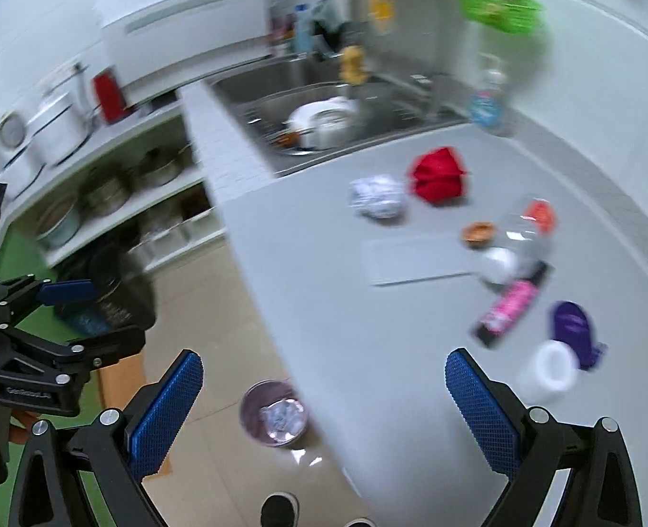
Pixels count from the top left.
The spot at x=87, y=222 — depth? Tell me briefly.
About 41 inches.
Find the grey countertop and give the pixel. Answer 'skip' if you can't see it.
x=303, y=245
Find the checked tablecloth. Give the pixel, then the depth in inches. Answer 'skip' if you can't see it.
skip
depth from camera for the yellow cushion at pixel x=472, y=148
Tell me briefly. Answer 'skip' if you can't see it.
skip
